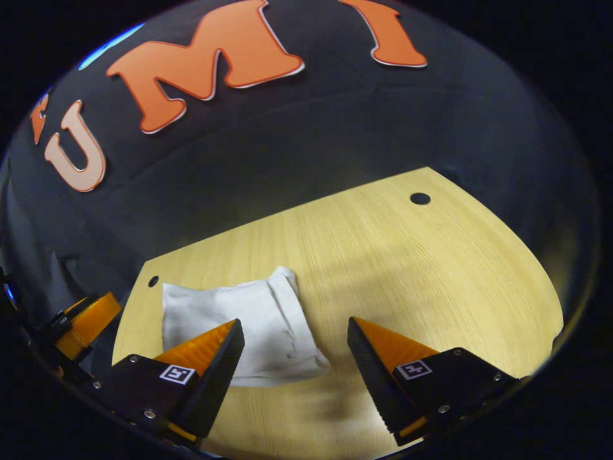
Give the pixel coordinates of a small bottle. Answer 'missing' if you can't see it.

missing

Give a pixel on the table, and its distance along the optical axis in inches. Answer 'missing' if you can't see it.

391,268, 13.9 inches

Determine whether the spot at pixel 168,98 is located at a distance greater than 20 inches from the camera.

No.

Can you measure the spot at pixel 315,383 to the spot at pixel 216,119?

23.4 inches.

